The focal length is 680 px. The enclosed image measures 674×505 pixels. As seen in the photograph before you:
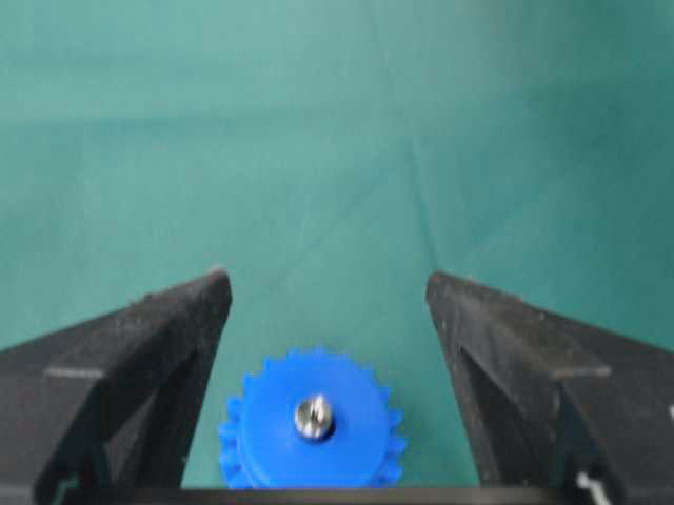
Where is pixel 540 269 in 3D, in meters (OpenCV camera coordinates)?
(0.095, 0.003, 0.312)

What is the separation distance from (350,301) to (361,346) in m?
0.021

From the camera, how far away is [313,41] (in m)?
0.375

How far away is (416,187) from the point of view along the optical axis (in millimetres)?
330

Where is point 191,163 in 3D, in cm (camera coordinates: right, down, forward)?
(-6.7, -4.7, 32.5)

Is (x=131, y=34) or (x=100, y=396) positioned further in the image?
(x=131, y=34)

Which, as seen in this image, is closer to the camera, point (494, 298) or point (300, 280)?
point (494, 298)

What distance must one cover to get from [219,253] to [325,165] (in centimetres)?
7.0

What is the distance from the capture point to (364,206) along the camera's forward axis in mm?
321

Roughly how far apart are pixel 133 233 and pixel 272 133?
8.6cm

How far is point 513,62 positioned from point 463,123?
5.8cm

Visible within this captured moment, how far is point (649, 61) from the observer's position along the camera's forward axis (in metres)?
0.390

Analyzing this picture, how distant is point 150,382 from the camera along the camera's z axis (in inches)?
4.08

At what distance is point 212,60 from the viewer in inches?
14.22

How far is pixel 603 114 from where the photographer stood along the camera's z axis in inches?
14.41

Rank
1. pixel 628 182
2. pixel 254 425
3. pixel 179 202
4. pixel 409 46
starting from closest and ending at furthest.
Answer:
pixel 254 425 → pixel 179 202 → pixel 628 182 → pixel 409 46

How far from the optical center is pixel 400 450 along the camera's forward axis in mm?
236

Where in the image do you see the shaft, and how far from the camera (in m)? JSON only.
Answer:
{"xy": [312, 416], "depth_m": 0.219}
